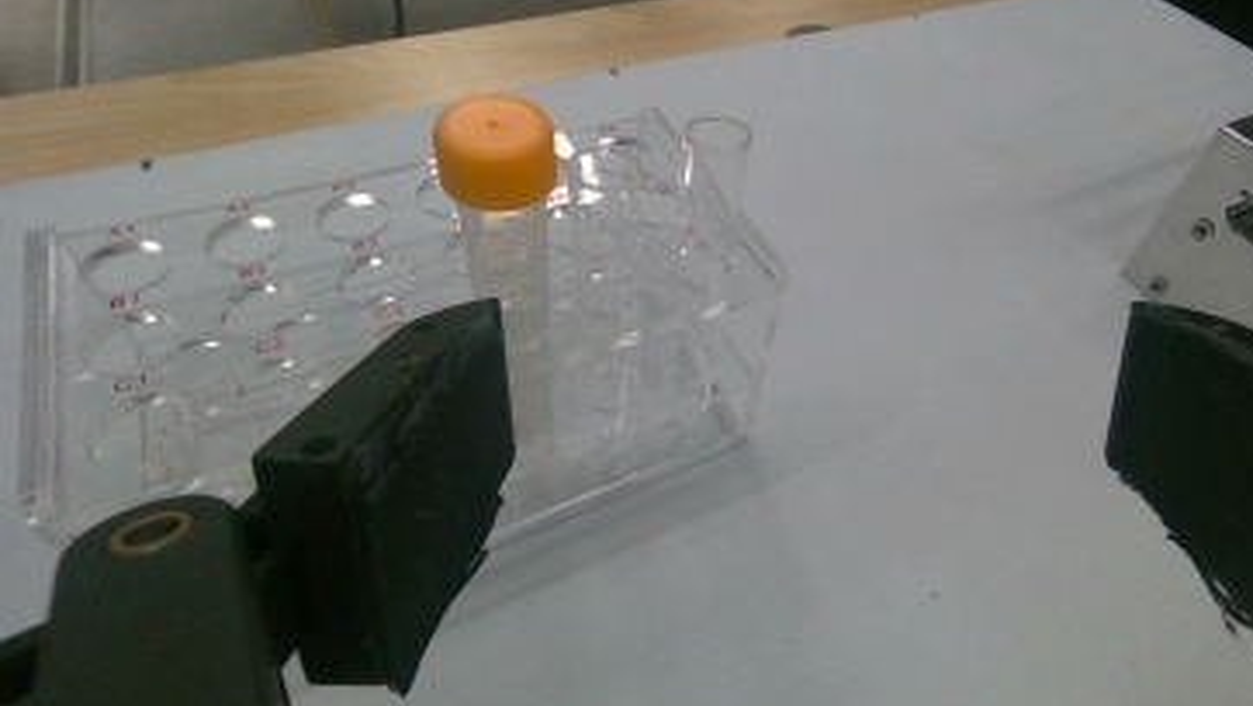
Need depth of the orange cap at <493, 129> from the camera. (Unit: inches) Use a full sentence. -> In camera coordinates, the orange cap at <493, 129> has a depth of 5.1 in.
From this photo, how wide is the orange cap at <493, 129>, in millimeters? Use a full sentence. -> For the orange cap at <493, 129>, the width is 19 mm.
